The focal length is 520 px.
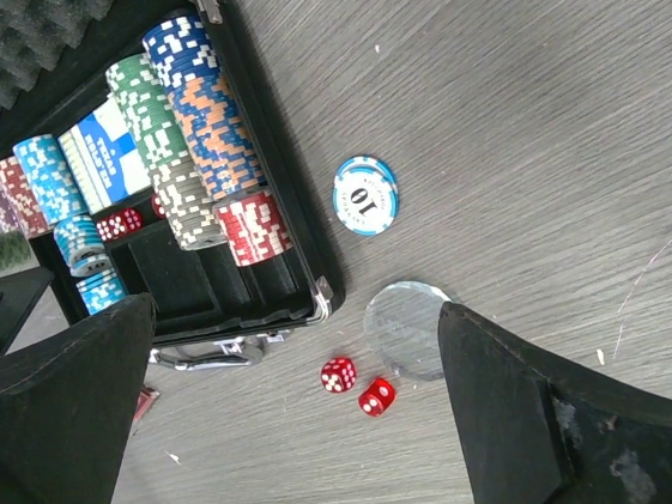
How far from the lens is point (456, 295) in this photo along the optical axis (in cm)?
29.9

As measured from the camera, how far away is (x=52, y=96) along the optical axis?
1.164ft

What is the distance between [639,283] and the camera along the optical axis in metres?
0.250

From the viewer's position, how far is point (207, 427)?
0.473 m

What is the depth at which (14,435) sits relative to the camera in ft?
0.251

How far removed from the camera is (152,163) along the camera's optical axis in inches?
12.53

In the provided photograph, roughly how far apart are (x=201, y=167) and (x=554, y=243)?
194 millimetres

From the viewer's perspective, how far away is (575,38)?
0.229m

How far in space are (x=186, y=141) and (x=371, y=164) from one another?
0.384 feet

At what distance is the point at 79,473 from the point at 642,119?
0.243 m

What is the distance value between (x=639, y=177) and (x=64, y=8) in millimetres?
315

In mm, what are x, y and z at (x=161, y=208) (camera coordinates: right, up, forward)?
(-123, 30, 356)

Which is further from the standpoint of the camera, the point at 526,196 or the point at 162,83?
the point at 162,83

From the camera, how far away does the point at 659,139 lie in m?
0.227

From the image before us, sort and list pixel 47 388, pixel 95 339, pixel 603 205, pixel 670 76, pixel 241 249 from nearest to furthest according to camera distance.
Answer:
pixel 47 388 → pixel 95 339 → pixel 670 76 → pixel 603 205 → pixel 241 249

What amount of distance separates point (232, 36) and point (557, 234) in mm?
206

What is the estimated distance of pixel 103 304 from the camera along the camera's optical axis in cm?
41.1

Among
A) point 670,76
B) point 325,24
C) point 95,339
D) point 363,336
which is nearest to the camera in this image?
point 95,339

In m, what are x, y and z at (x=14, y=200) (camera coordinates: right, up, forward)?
(-0.273, 0.044, 0.420)

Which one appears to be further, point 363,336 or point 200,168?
point 363,336

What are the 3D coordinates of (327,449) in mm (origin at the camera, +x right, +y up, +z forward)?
(-7, -153, 400)

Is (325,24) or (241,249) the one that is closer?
(325,24)

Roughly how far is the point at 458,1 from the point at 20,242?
19.41 inches
